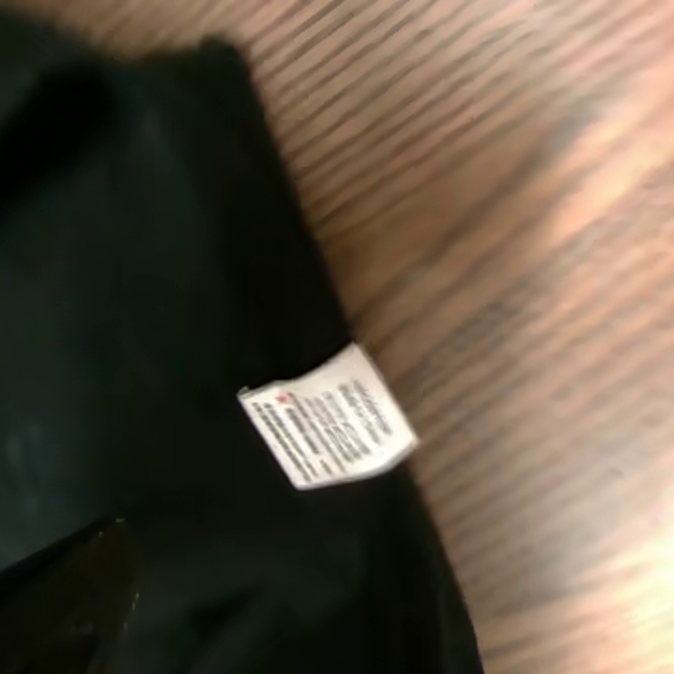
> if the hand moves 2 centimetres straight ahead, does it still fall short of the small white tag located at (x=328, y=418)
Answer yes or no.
Yes
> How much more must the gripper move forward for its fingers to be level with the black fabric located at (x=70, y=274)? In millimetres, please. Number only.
79
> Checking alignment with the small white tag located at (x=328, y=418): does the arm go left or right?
left
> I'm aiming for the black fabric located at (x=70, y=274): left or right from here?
left
